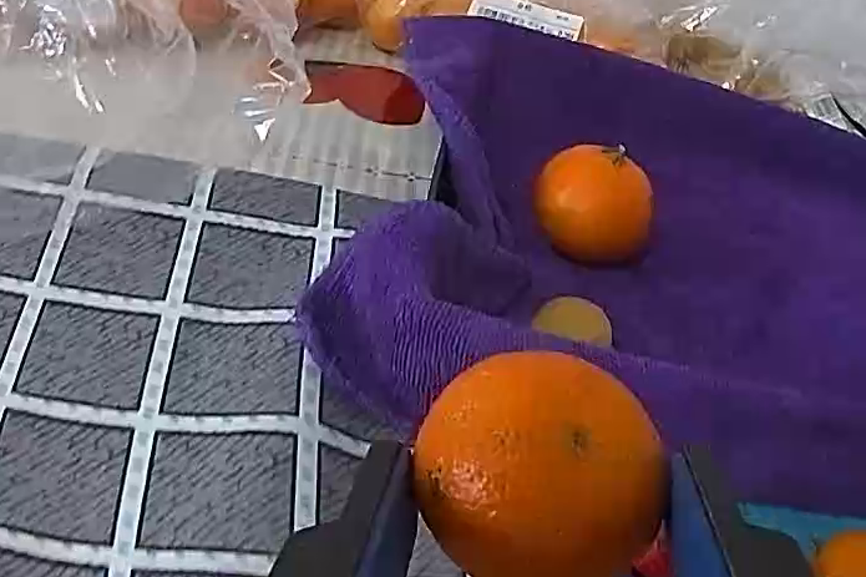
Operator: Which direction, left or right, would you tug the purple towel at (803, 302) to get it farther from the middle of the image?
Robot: right
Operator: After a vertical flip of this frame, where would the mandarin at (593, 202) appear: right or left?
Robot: right
